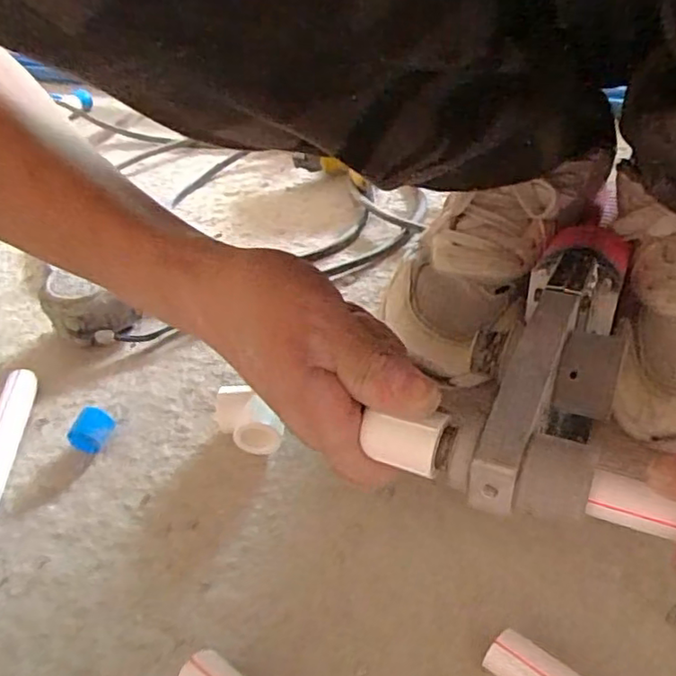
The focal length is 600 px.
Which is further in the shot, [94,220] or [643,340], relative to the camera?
[643,340]

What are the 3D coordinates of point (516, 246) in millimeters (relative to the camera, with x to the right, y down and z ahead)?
(117, -58, 396)

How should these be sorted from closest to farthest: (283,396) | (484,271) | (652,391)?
(283,396) < (652,391) < (484,271)

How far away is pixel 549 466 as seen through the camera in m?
0.229

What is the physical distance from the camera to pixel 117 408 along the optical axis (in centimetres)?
42.2

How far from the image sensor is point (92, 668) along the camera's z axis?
0.911ft

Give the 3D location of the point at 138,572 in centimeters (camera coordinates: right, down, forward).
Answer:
(-10.6, 12.6, 31.7)

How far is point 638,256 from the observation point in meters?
0.368

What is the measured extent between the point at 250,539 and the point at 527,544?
0.488ft

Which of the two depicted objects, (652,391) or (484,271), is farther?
(484,271)

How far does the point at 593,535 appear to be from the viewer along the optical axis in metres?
0.301

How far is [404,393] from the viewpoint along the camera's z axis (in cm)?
25.5

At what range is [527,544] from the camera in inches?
11.98

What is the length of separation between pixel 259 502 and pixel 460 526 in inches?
4.55

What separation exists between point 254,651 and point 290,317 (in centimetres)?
15.7

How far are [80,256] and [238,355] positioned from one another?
9.2 centimetres

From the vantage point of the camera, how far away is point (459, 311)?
0.386 metres

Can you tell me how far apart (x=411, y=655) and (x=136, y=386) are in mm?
274

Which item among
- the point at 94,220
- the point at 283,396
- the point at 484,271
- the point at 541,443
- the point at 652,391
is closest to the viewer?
the point at 541,443

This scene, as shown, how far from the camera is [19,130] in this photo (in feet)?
0.951

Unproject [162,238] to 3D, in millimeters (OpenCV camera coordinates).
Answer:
(-81, -45, 288)

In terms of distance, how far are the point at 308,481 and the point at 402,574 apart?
8.1 centimetres

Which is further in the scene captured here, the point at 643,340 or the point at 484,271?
the point at 484,271
